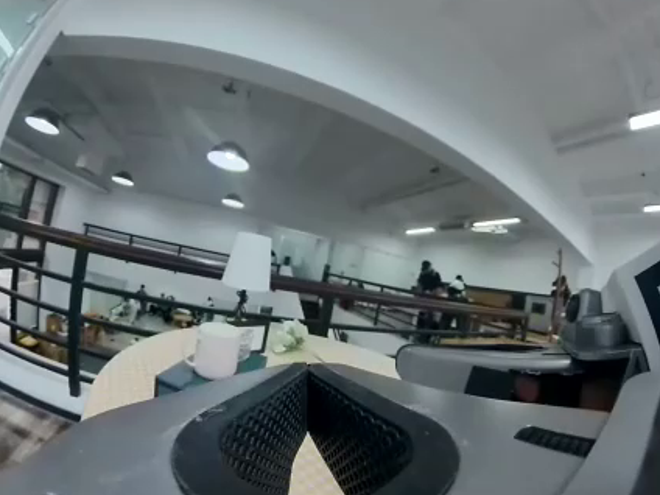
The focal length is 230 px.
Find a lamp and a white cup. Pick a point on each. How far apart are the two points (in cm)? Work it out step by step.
Lamp: pixel (249, 268), depth ~ 68.9 cm
White cup: pixel (218, 346), depth ~ 39.5 cm
Offset in the image plane ~ 11.9 cm
Depth offset = 68.9 - 39.5 = 29.4 cm
Total distance = sqrt(offset in the image plane**2 + depth offset**2) = sqrt(11.9**2 + 29.4**2) = 31.7 cm
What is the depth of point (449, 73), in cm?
150.3
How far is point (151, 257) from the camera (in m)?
0.995
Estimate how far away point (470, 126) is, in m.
1.584
